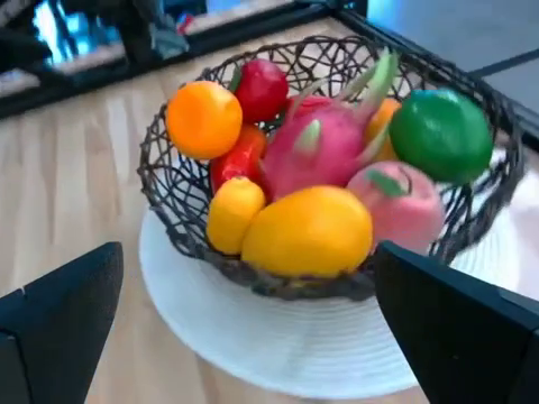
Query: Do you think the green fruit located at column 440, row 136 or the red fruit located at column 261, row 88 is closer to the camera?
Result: green fruit
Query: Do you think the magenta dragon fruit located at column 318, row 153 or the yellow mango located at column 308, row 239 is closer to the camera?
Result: yellow mango
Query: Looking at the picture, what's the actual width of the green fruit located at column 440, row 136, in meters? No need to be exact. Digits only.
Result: 0.08
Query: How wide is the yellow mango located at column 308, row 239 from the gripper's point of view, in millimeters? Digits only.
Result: 62
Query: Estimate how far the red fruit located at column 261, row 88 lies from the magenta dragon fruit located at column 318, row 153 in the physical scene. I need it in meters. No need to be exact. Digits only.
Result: 0.10
